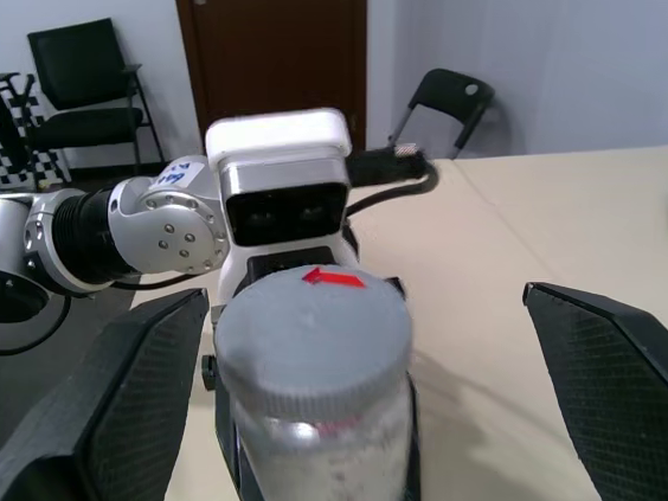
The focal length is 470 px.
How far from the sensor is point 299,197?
0.493ft

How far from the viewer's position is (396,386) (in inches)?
3.94

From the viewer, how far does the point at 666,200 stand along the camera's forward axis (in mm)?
566

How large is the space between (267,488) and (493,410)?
0.790 feet

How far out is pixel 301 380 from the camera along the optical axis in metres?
0.09

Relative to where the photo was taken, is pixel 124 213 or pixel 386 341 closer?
pixel 386 341

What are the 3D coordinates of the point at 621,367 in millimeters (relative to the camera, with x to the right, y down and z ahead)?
(44, 18, 72)

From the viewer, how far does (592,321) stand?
0.08 metres

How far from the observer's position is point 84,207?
267 millimetres

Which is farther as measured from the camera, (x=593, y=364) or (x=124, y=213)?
(x=124, y=213)

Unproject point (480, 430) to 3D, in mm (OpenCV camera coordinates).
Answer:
(94, 116, 298)

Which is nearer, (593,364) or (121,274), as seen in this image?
(593,364)

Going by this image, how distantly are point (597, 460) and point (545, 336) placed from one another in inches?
1.00

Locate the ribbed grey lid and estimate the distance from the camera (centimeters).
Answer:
[315,332], 9.9 centimeters

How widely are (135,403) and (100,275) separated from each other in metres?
0.24

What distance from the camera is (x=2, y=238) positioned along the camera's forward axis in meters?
0.26

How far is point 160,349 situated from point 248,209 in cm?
8.0

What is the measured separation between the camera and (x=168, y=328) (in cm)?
8.0
